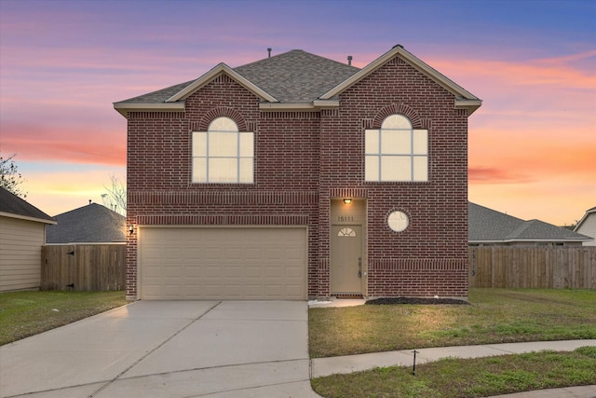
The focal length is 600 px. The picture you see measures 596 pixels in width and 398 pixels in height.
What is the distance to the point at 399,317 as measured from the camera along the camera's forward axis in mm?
13672

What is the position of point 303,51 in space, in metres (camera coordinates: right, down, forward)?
(0.20, -5.72, 23.34)

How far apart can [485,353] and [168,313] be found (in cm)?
824

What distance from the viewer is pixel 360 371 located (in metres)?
8.56

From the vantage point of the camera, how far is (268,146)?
1806cm

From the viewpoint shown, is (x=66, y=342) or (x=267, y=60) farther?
(x=267, y=60)

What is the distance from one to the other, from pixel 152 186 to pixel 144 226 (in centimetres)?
124

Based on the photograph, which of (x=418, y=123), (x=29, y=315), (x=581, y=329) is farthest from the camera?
(x=418, y=123)

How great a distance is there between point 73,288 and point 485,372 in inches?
779

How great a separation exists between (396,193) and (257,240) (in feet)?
14.3

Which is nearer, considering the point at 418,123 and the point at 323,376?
the point at 323,376

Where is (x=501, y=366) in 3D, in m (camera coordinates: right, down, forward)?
(2.94, 2.43, 8.69)

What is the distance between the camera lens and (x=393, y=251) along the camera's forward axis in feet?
57.2

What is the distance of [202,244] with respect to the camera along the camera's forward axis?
1816 centimetres

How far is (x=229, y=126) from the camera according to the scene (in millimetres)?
18172

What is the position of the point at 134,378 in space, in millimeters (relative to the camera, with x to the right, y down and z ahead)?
(-2299, 2528, 8445)

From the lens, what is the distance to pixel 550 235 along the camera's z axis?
36.8 metres

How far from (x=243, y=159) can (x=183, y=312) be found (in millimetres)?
5133

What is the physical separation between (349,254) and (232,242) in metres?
3.56

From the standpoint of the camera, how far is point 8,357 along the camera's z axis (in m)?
9.97

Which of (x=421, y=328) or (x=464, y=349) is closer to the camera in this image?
(x=464, y=349)

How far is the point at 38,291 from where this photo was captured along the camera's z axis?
24.1 meters

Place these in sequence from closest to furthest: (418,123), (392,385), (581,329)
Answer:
(392,385) < (581,329) < (418,123)
